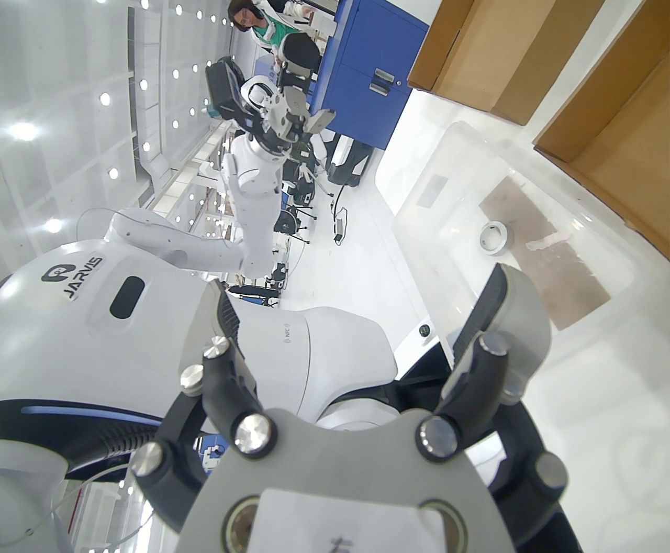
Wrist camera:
The depth gap between the point at (154, 345) and the farther point at (307, 297) is 269 cm.
Seen from the camera, the point at (173, 178) lies at a depth of 500 cm.
From the viewpoint of this photo, the point at (189, 422) is 7 cm away.
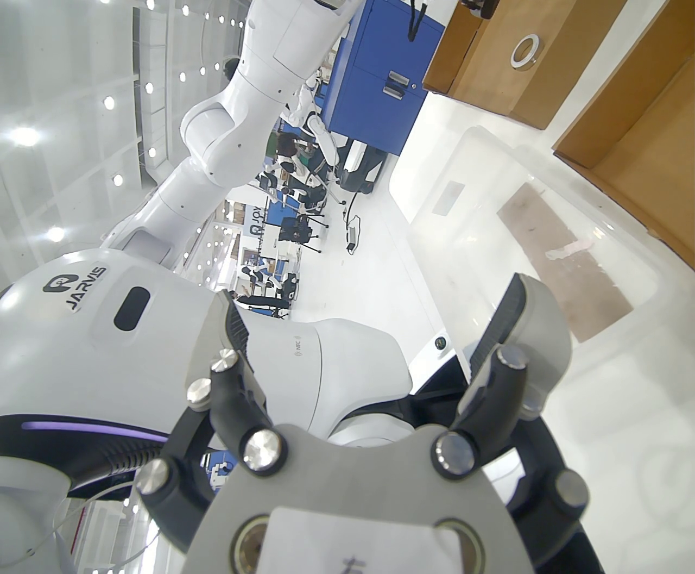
Seen from the camera, the point at (381, 323) lies at a depth of 178 cm.
From the viewpoint of this photo, the point at (292, 334) is 45 cm away.
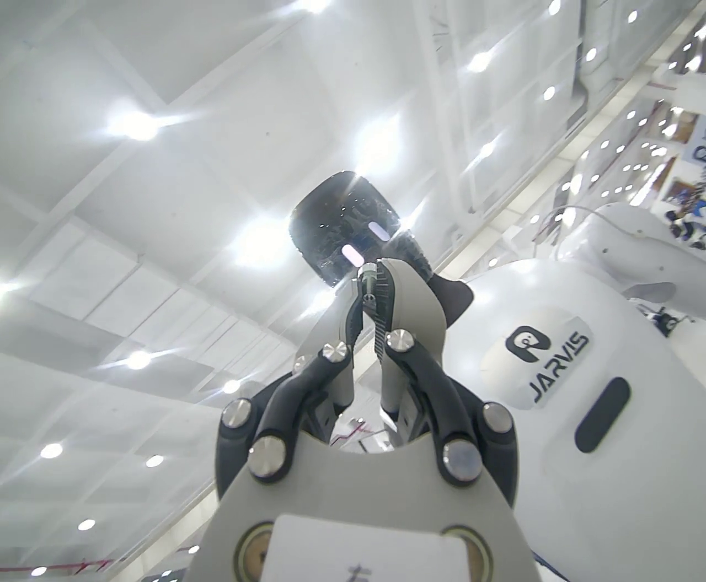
Seen from the camera, the point at (143, 532) lies at a depth of 440 cm.
From the viewpoint of this photo, the point at (231, 359) is 404 cm away.
